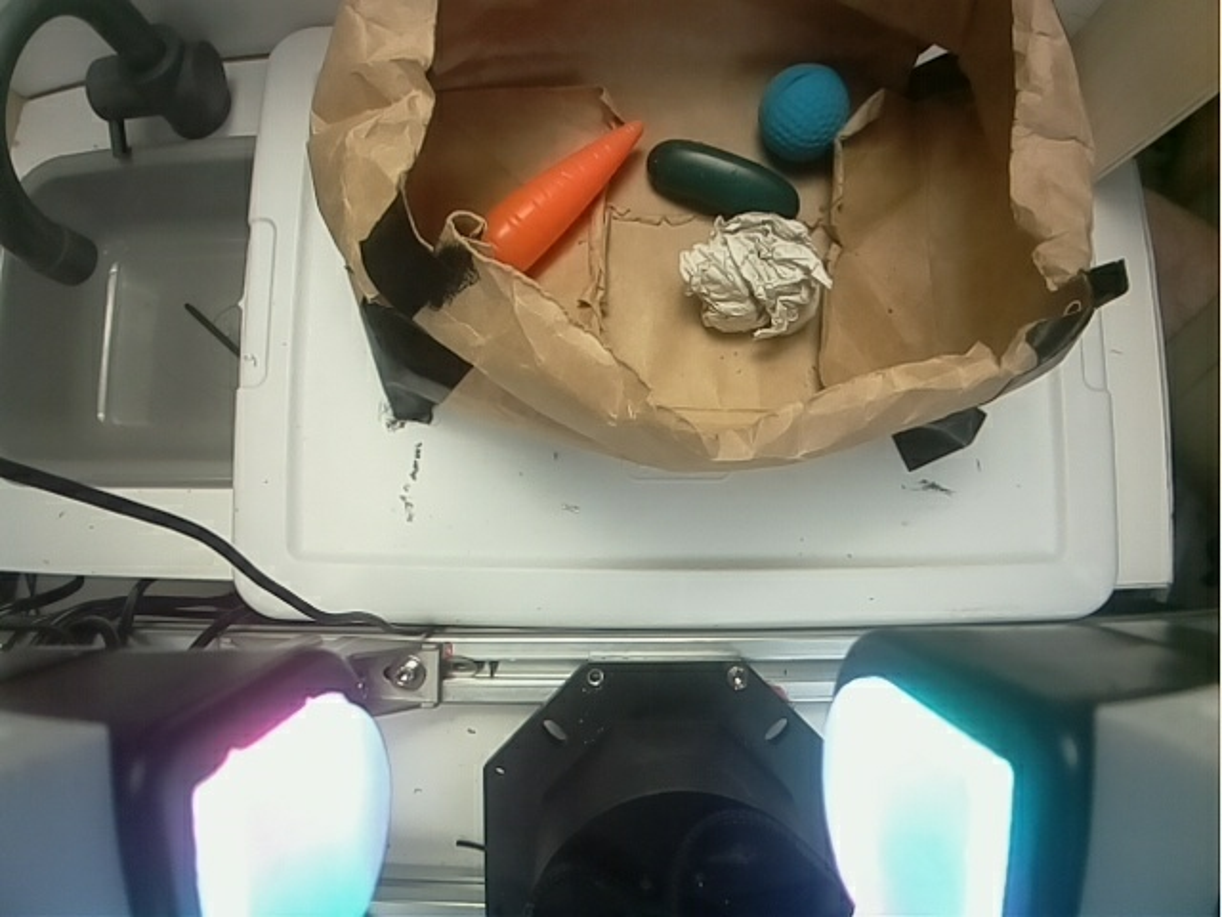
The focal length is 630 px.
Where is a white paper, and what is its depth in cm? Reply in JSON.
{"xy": [758, 274], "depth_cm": 25.5}
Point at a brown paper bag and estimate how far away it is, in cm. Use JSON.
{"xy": [573, 365], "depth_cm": 16.2}
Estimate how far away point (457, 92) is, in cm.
29.4
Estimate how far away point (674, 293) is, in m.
0.290
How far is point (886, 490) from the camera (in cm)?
28.2
